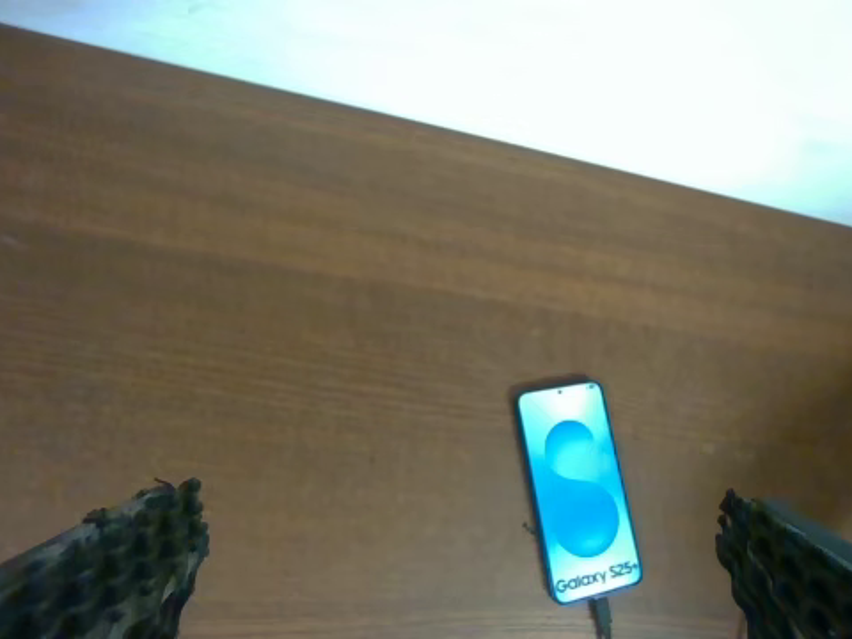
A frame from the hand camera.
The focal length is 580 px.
Input: Is the separation between the phone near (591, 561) and the tool tip below 30 cm?
Output: No
